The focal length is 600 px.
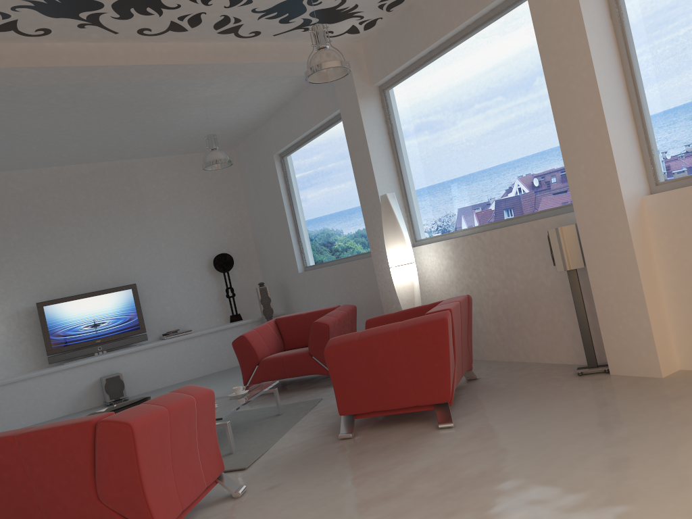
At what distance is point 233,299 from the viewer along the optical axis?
31.8 feet

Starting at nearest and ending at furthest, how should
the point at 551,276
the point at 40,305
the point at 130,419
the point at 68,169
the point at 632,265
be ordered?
the point at 130,419 → the point at 632,265 → the point at 551,276 → the point at 40,305 → the point at 68,169

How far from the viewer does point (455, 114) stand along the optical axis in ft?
18.6

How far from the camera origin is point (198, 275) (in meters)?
9.71

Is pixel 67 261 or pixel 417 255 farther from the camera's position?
pixel 67 261

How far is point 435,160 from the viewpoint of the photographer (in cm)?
602

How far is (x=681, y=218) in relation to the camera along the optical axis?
387 cm

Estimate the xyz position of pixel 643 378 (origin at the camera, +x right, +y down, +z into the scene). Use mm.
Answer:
(2005, 803, 4036)

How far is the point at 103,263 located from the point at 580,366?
7078mm

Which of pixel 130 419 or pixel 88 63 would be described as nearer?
pixel 130 419

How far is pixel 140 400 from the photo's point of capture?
319 centimetres

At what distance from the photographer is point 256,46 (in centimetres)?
590

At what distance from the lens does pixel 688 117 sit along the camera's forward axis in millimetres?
3837

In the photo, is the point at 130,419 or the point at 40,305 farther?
the point at 40,305

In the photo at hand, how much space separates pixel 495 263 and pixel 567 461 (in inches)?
103

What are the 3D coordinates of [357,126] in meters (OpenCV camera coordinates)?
(0.12, -1.45, 6.52)

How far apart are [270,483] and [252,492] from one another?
13 cm

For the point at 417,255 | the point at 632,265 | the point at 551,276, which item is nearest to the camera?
the point at 632,265

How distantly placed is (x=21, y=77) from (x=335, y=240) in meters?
4.17

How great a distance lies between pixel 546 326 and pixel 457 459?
207cm

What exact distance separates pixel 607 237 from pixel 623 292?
0.39 m

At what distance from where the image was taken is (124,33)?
201 inches

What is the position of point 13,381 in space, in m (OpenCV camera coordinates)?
(-4.29, 1.57, 7.74)
